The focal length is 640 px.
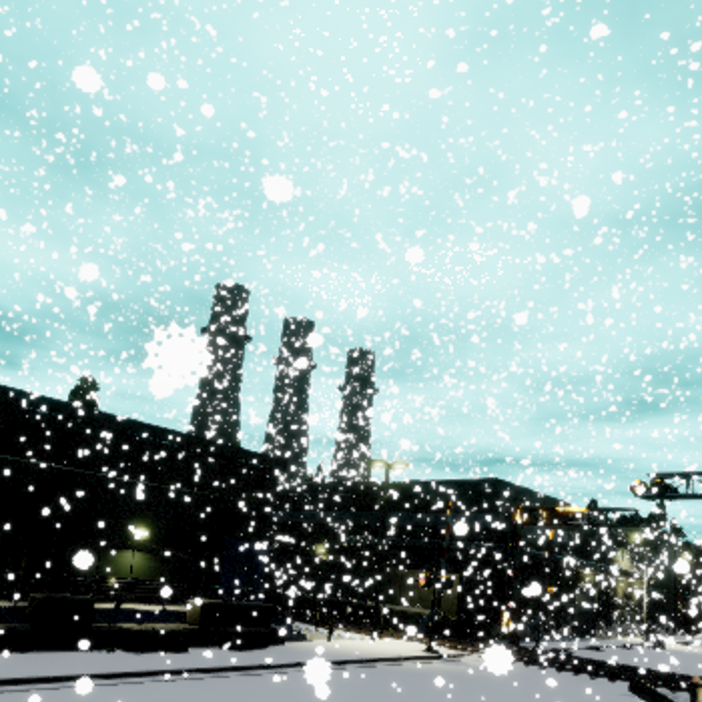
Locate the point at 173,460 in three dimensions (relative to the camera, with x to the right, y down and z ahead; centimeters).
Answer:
(-1054, 678, 3710)

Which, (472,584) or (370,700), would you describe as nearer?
(370,700)

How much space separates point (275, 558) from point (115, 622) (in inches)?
1050

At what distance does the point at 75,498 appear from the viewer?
24.0m

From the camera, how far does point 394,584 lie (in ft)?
134

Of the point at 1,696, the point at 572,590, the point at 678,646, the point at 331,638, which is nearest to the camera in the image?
the point at 1,696

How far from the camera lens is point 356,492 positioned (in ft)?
168

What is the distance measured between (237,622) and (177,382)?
1057 inches

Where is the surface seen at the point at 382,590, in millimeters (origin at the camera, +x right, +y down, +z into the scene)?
(2089, 16508, 41284)

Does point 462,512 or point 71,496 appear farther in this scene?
point 462,512

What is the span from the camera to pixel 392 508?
48.8 m

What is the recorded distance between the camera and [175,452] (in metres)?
37.3

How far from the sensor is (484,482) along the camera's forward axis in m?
44.2

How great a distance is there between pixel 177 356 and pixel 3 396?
1275 inches

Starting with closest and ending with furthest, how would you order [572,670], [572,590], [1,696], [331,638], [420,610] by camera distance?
[1,696] < [572,670] < [331,638] < [420,610] < [572,590]

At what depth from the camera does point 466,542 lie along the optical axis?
42181 millimetres

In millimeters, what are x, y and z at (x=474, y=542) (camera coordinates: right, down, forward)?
(8310, 13267, 41925)

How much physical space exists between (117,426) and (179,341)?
34.6m

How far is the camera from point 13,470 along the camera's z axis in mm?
22489

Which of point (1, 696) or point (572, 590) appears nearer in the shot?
point (1, 696)

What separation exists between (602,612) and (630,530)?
1032cm

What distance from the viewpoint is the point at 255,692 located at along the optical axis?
17.6 metres

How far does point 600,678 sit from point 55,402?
29104 mm
